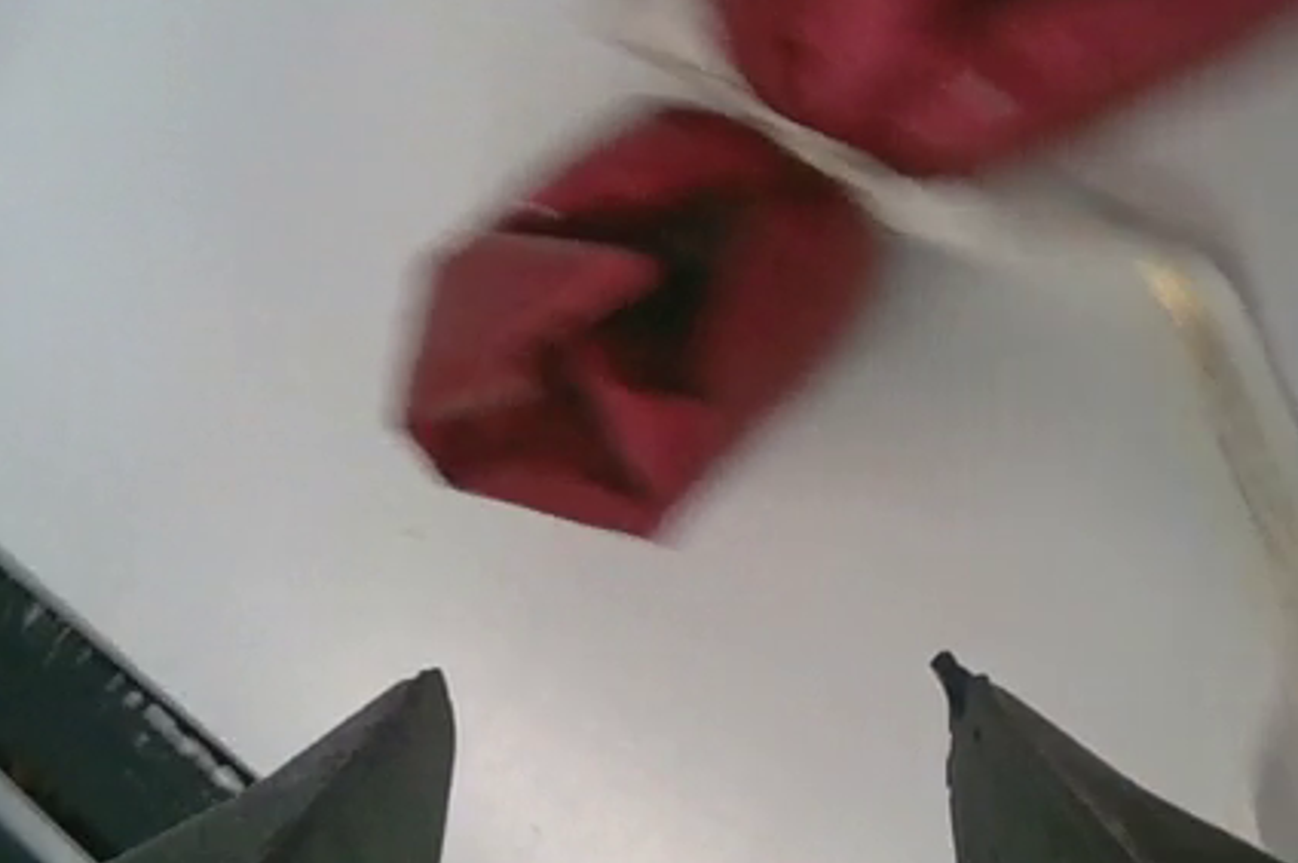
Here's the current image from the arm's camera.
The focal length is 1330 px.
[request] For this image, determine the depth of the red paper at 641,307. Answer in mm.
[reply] Approx. 258 mm.
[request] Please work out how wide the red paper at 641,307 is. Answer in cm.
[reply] Approx. 6.8 cm.
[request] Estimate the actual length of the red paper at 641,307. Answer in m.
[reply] Approx. 0.102 m.
